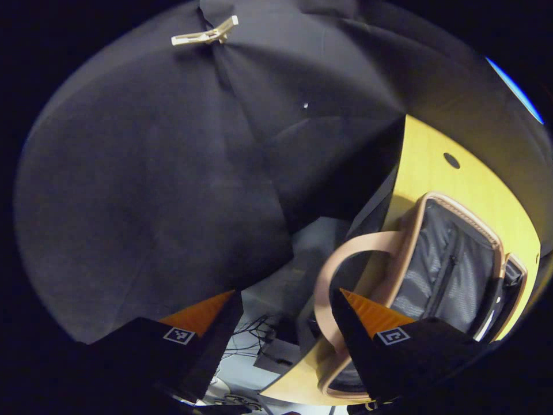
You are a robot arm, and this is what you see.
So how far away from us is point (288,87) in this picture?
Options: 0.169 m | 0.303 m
0.303 m
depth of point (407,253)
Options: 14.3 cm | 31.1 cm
14.3 cm
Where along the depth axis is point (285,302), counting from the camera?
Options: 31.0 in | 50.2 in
31.0 in
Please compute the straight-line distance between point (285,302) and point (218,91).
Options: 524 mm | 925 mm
925 mm
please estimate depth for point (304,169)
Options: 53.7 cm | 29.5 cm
53.7 cm
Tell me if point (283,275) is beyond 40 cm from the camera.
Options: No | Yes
Yes
